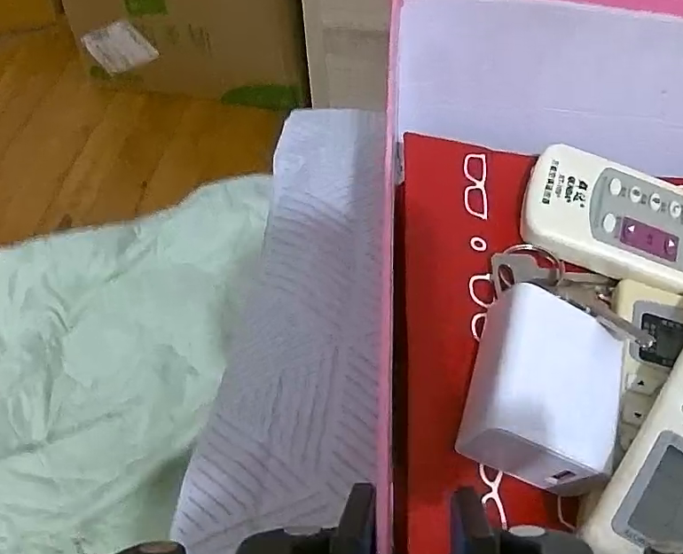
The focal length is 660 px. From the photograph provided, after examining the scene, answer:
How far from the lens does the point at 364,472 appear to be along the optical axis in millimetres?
227

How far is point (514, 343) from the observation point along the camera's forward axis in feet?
0.668

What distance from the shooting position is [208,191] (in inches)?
29.64

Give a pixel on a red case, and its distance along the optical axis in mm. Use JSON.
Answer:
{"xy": [448, 332], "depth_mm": 233}

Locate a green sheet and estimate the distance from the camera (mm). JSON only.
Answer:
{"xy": [49, 404], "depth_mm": 608}

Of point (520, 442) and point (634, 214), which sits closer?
point (520, 442)

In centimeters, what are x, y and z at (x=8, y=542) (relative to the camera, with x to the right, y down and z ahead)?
(-31.8, 23.5, 52.5)

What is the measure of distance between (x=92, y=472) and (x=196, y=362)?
0.149 metres

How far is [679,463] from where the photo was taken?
18.0cm

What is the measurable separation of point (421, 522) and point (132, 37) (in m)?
0.810

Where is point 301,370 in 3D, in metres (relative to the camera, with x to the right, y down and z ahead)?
(-0.016, 0.036, 0.256)

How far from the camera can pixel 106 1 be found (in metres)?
0.780

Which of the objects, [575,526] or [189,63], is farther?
[189,63]

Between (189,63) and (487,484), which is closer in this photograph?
(487,484)

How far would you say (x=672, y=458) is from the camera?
182mm

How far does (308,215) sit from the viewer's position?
0.306 metres

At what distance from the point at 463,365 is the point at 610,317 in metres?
0.055

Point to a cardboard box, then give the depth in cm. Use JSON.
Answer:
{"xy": [174, 13], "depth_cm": 76.7}

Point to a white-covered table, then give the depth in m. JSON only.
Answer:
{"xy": [280, 369], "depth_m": 0.259}

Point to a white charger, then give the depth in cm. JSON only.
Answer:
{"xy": [537, 386], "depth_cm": 19.7}

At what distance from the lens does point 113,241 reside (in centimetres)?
71.1

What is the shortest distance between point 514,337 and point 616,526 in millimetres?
67
